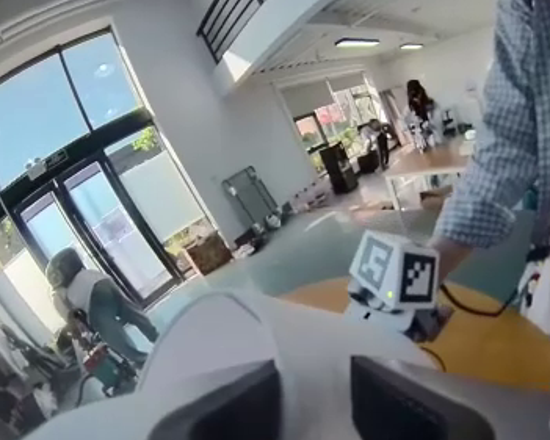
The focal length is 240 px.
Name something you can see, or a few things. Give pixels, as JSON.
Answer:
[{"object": "shade", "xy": [220, 334]}]

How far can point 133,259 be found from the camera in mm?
3342

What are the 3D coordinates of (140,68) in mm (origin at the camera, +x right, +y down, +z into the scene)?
(-1990, -2223, 3007)

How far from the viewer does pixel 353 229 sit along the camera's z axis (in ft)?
8.309

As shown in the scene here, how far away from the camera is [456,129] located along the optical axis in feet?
14.373

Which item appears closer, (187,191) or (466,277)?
(466,277)

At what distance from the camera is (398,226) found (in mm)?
2121

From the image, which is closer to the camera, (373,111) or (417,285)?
(417,285)

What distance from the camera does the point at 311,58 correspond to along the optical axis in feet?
13.457

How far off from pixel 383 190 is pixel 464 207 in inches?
143.20

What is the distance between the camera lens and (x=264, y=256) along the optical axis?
302.0 centimetres

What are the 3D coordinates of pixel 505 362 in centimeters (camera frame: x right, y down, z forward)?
(38.1, 23.4, 24.0)

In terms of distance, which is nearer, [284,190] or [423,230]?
[423,230]

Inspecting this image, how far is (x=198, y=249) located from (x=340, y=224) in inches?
80.73

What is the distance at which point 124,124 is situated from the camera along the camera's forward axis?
3179mm

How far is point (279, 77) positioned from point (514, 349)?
489.0 centimetres

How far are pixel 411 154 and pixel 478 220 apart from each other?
2.915 meters

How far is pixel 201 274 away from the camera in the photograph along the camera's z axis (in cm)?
345.2
